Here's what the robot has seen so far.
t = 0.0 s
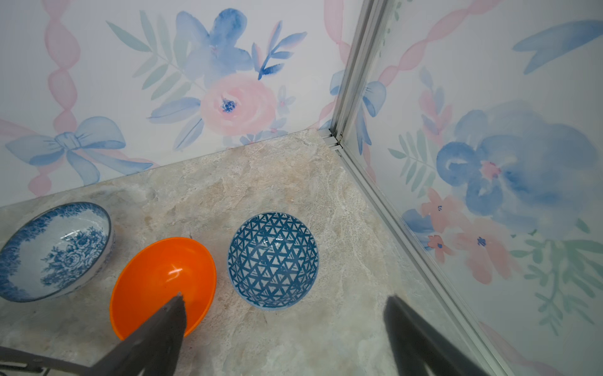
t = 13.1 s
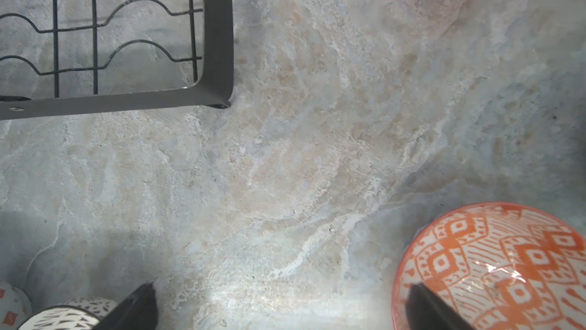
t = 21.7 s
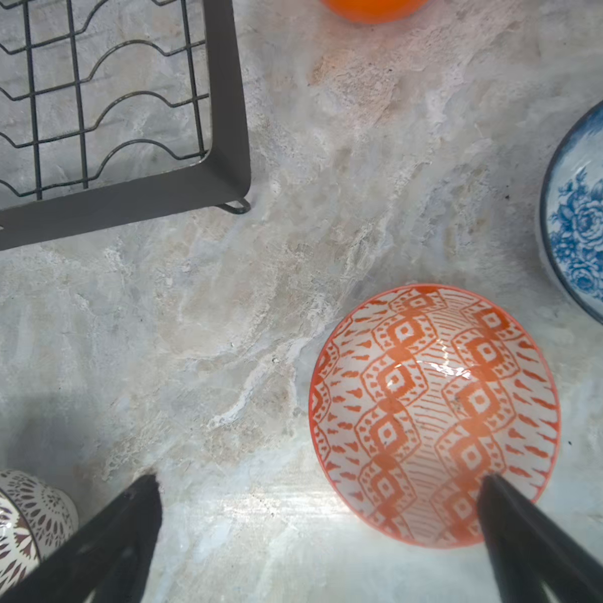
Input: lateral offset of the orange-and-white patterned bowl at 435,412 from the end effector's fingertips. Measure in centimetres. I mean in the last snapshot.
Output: 7.3 right
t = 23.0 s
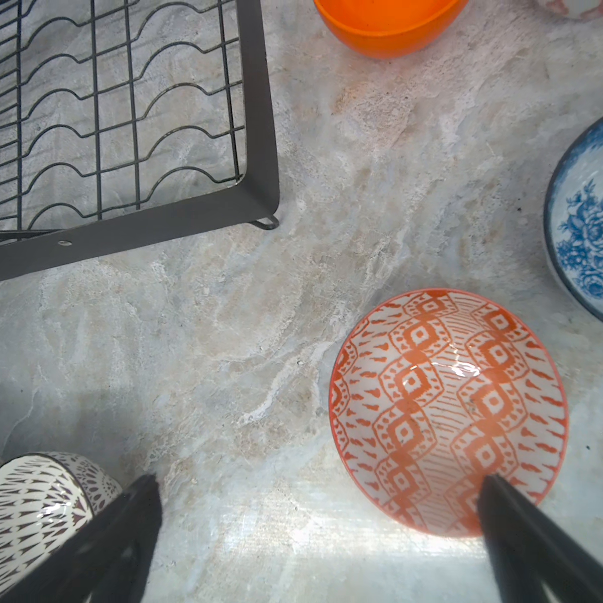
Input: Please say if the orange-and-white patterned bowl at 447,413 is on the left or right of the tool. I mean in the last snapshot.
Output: right
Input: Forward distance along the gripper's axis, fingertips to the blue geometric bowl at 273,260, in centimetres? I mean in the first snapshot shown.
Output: 17.2
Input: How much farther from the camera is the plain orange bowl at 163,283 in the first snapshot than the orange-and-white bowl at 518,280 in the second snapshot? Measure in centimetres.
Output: 8.8
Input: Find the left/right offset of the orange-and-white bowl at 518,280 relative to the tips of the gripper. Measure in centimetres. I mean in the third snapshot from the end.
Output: 16.4 right
